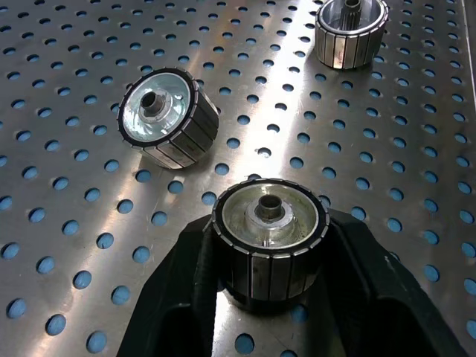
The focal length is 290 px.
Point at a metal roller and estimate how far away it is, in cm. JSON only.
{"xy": [167, 118], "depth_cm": 11.1}
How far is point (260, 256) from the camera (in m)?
0.084
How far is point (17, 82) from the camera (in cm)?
14.6
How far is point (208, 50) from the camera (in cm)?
16.6
